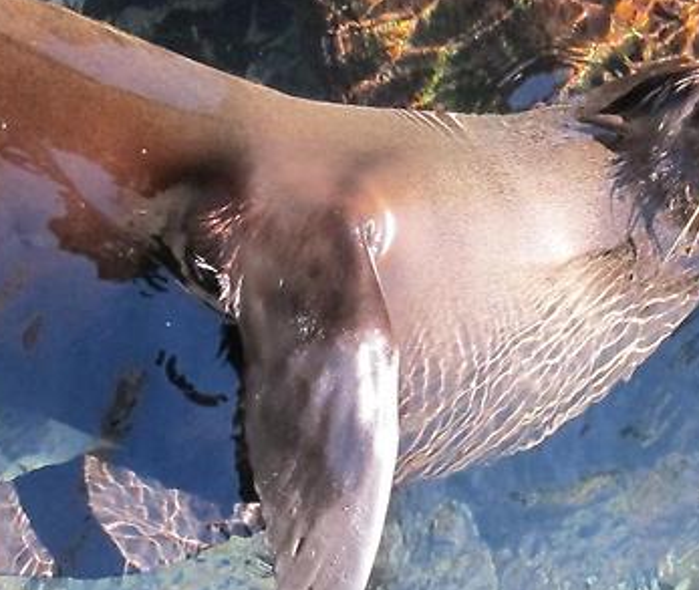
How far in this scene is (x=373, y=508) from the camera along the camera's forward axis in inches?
139

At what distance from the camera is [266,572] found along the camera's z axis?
508cm

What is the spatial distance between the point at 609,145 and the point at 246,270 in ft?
3.78

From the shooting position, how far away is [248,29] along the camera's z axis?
516cm

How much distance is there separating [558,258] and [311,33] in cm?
116

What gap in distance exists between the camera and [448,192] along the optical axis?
166 inches

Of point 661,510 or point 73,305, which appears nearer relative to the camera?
point 73,305

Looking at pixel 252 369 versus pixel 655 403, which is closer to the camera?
pixel 252 369

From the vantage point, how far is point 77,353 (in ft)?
13.6

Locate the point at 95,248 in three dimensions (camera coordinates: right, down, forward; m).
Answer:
(-0.56, -0.10, 4.02)

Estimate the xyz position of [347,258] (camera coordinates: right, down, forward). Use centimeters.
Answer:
(0, -7, 371)

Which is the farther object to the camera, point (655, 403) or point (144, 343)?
point (655, 403)

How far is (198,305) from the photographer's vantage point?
4043 millimetres

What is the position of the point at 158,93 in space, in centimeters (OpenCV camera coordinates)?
(-43, -45, 408)

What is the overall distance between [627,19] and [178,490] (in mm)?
1856

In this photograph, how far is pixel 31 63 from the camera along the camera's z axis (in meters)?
4.09

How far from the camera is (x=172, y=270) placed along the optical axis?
4.00 metres

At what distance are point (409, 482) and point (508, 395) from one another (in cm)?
36

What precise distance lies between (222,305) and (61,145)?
51 centimetres

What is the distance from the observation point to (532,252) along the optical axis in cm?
434

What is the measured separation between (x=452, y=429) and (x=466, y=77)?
1138 millimetres
